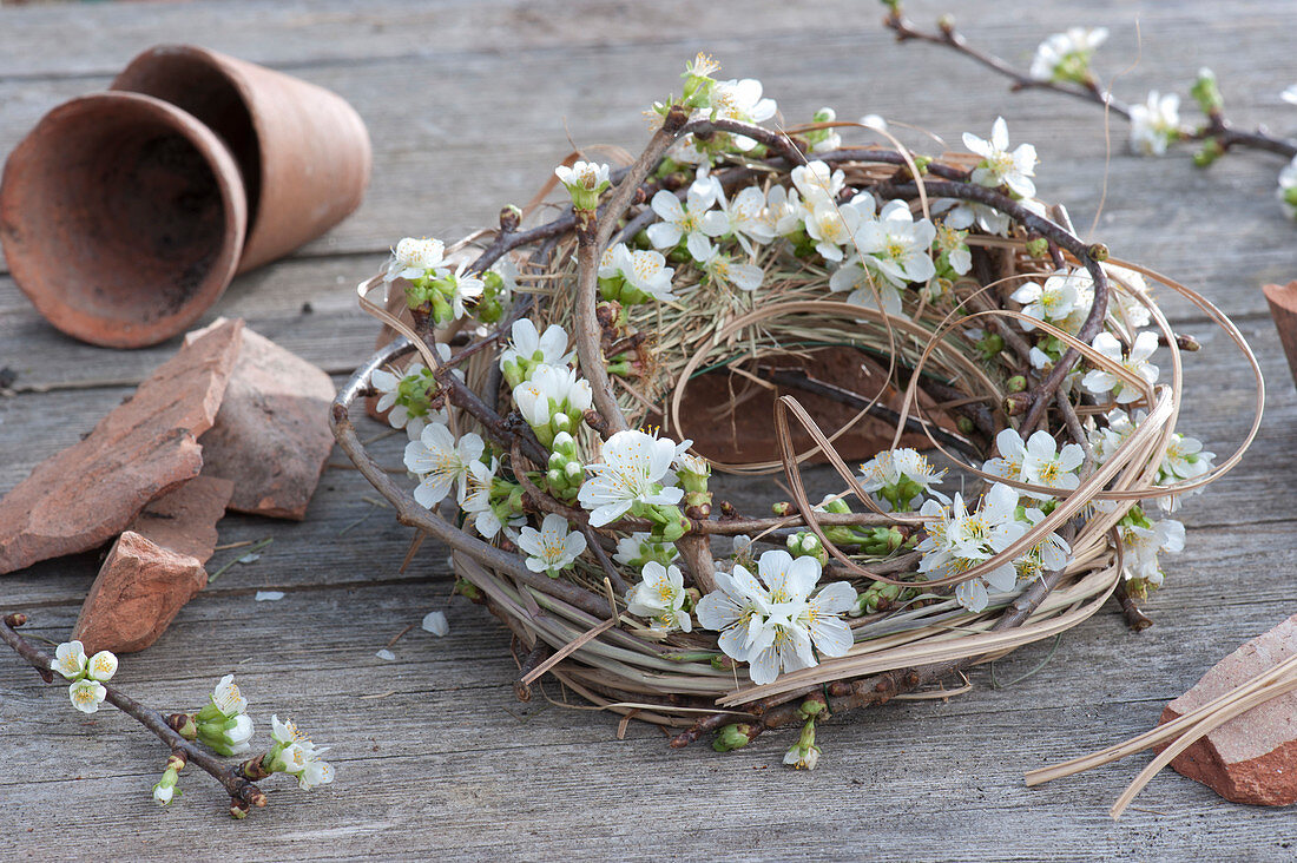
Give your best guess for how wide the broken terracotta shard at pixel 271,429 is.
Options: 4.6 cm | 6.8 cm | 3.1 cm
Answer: 4.6 cm
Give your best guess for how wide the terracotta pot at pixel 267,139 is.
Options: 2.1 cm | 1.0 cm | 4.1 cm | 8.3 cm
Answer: 8.3 cm
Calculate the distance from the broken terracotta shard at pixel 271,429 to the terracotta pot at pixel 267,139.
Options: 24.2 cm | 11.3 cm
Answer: 11.3 cm
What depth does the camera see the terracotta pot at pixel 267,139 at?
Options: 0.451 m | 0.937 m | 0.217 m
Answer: 0.451 m
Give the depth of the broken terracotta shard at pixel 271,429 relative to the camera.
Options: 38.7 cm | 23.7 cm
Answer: 38.7 cm
